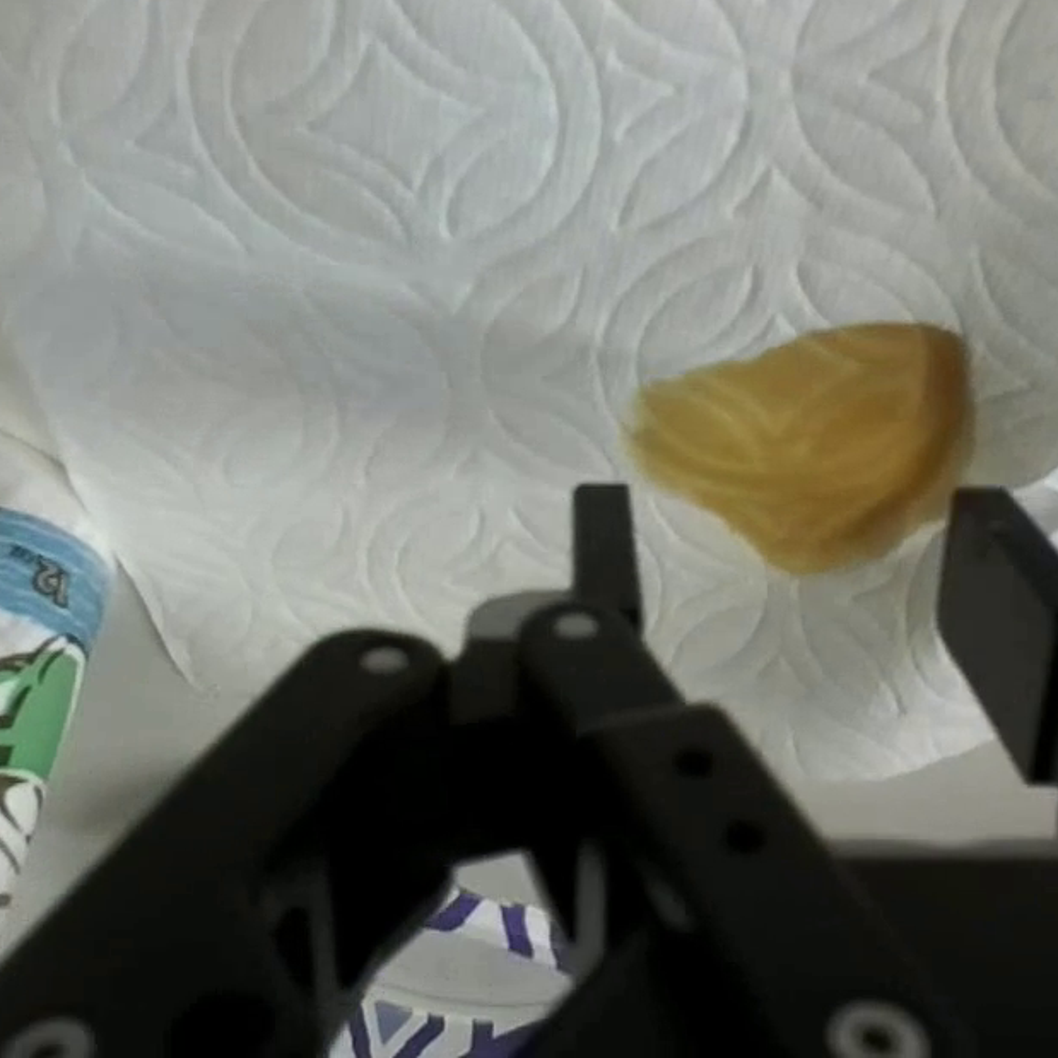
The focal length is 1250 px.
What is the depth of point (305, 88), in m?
0.182
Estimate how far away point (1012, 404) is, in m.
0.204
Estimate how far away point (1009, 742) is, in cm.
14.3
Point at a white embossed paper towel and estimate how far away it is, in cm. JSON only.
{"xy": [407, 137], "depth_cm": 18.5}
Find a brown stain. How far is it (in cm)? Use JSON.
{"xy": [811, 436], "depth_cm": 21.3}
